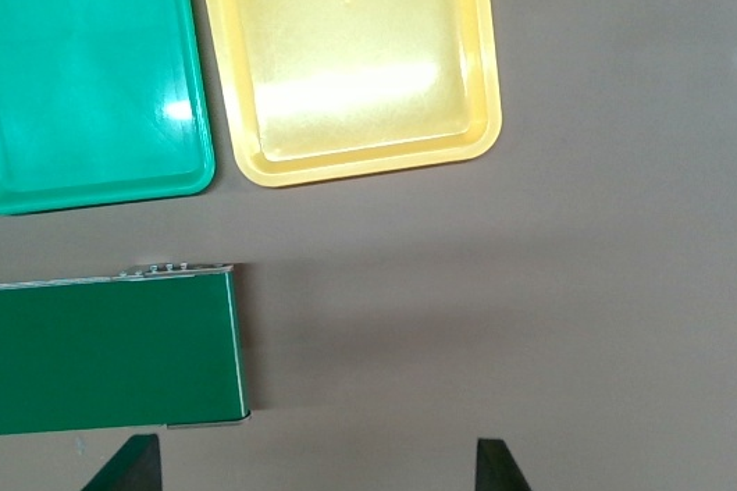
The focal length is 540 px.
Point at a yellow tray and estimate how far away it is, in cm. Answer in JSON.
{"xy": [351, 24], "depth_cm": 53.2}
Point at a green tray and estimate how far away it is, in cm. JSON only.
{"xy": [60, 20], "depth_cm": 53.4}
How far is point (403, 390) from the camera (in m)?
0.597
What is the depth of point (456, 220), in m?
0.565
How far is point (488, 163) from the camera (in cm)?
55.4
